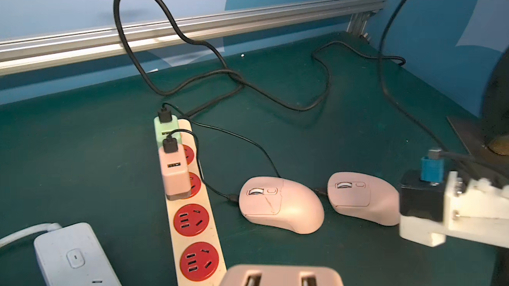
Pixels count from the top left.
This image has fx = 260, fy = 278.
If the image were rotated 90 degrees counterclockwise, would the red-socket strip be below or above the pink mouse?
below
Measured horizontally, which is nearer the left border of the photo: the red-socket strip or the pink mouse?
the red-socket strip
